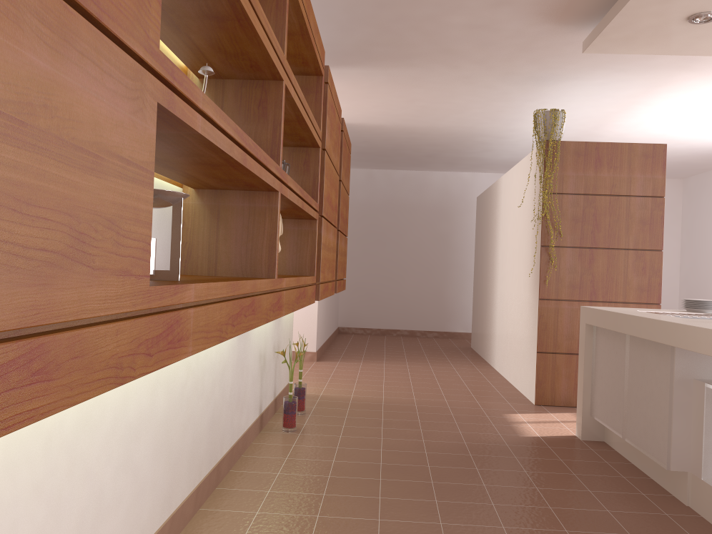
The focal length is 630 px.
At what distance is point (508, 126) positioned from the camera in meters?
6.51

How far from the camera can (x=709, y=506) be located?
2572 mm

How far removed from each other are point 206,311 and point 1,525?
56 cm

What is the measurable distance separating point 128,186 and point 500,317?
586 centimetres

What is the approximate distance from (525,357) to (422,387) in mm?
880

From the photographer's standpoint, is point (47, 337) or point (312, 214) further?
point (312, 214)

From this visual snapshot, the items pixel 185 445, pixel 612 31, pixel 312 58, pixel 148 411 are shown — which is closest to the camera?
pixel 148 411

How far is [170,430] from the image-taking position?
7.01 ft

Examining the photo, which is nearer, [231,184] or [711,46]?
[231,184]

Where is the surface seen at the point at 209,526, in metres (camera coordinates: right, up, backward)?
(-0.54, -0.95, -2.33)

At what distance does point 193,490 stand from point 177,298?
1.64m

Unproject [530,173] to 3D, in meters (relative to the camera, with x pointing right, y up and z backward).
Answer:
(1.44, 0.78, -5.26)

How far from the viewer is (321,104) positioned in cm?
299

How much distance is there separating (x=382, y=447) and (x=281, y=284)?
1.75 meters

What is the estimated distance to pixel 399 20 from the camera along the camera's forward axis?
3865mm

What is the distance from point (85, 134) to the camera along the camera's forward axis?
70 cm

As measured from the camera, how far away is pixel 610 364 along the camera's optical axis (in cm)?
347

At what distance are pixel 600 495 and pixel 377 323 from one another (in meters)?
6.75

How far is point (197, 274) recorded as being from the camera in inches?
76.5

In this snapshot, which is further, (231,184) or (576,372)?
(576,372)

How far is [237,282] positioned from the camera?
1440 mm

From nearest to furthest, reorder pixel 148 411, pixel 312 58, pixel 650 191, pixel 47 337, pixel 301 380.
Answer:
1. pixel 47 337
2. pixel 148 411
3. pixel 312 58
4. pixel 301 380
5. pixel 650 191

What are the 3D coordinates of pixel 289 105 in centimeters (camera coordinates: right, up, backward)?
(-24, 57, -223)
